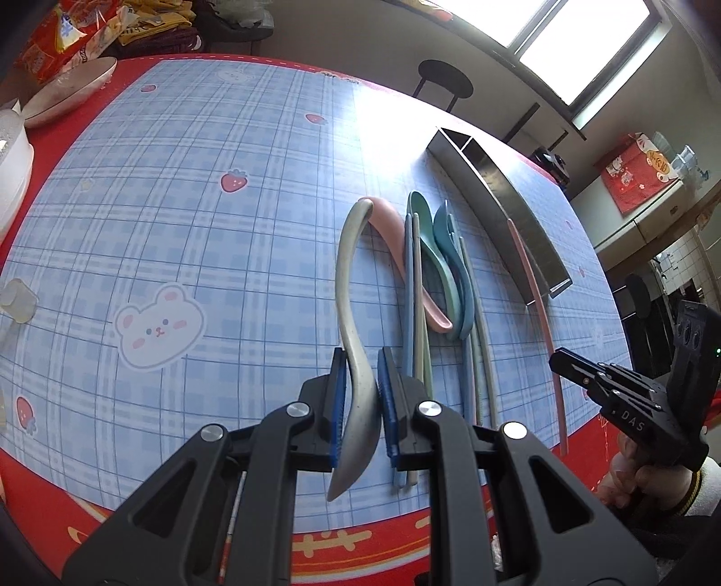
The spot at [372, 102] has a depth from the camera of 38.8cm.
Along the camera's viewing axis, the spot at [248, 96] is 28.2cm out.
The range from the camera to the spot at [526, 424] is 21.9cm.
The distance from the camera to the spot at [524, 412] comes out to 22.5cm.
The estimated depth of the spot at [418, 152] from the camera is 35.5cm.
